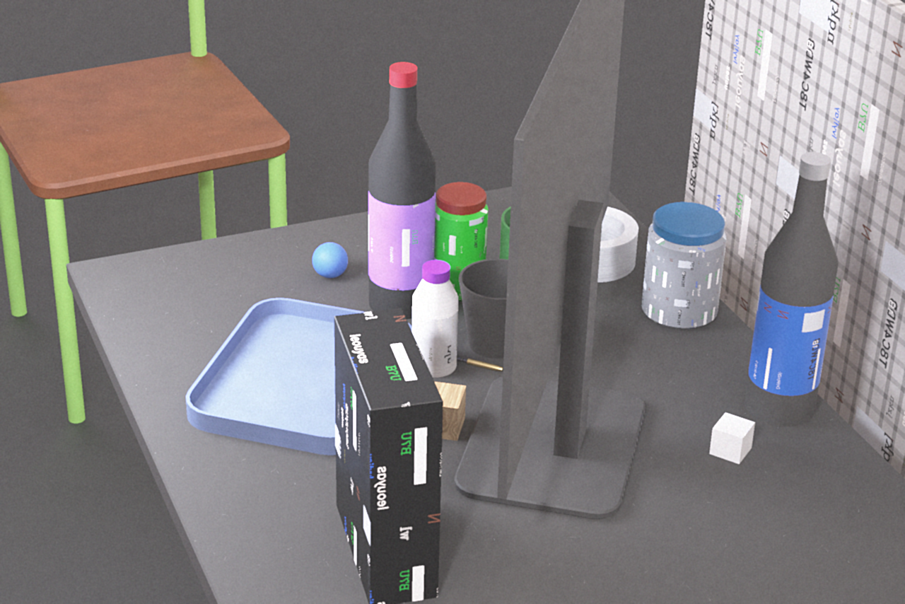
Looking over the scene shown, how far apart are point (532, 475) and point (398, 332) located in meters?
0.26

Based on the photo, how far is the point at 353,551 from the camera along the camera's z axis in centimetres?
168.6

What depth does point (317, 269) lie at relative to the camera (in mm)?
2121

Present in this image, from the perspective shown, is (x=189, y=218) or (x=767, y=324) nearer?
(x=767, y=324)

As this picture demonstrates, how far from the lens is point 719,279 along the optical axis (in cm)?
204.4

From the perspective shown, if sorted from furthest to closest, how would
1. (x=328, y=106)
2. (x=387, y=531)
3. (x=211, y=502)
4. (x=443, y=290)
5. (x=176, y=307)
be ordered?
(x=328, y=106) → (x=176, y=307) → (x=443, y=290) → (x=211, y=502) → (x=387, y=531)

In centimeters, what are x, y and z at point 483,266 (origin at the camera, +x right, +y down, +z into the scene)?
(3.6, -4.0, 201.4)

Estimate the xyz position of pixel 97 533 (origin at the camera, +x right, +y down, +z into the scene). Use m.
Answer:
(-0.557, 0.363, 2.778)

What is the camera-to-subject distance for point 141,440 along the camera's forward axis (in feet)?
6.15

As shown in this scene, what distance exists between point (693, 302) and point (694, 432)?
205 mm

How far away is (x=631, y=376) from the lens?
1.97m

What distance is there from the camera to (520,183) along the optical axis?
1.38 metres

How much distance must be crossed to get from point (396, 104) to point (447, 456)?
1.304 feet

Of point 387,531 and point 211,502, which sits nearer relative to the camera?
point 387,531

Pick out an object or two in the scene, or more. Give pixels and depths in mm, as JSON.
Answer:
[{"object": "ball", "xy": [330, 260], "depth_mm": 2112}, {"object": "monitor", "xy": [558, 297], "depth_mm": 1702}]

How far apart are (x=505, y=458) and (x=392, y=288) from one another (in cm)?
55.2

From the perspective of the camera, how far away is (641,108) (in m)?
4.17

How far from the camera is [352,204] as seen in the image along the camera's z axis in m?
3.73
